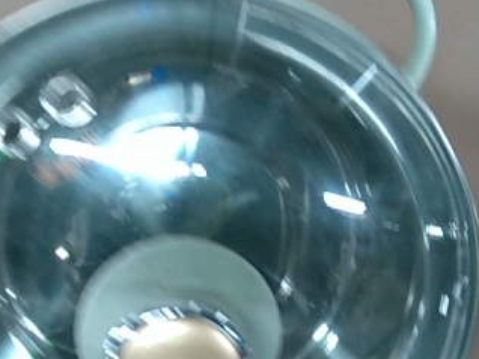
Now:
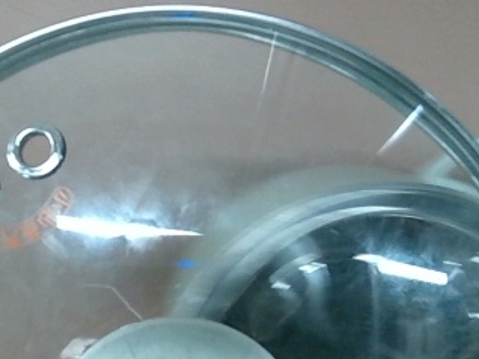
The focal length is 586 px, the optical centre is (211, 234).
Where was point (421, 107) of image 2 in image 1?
moved
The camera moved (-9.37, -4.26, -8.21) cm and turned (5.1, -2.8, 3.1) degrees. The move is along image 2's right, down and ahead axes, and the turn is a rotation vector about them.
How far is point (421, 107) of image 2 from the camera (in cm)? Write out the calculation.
In image 1: it moved, so can't triangulate
Depth ~ 17.2 cm
